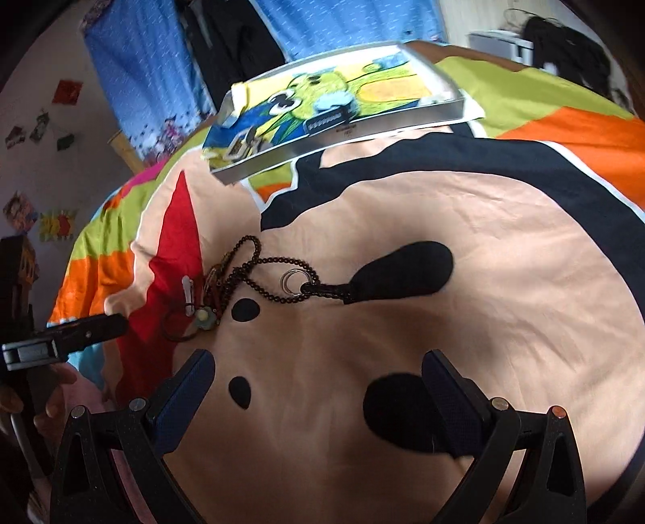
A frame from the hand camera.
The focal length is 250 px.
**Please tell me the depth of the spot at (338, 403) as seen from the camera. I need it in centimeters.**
14.9

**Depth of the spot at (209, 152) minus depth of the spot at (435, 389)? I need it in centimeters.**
19.7

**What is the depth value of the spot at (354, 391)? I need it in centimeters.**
15.0

